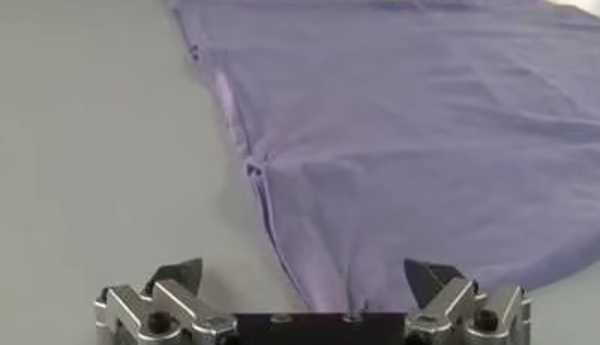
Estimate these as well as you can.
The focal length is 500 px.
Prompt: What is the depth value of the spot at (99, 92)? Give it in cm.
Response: 34.9cm

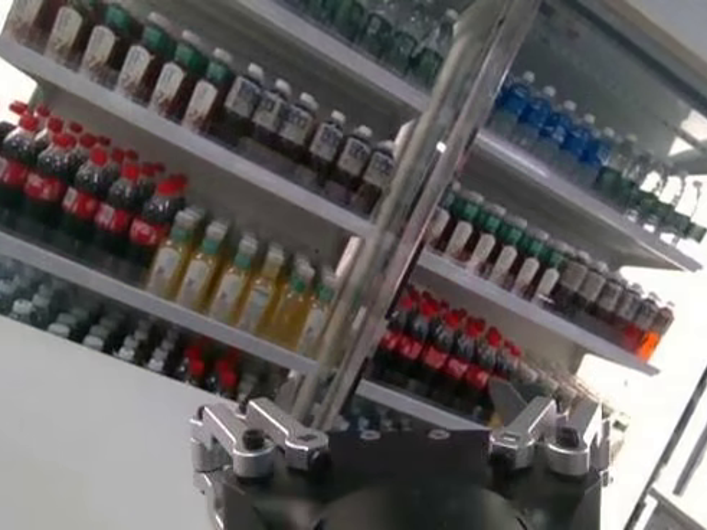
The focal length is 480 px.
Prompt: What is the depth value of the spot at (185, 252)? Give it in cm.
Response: 107.1cm

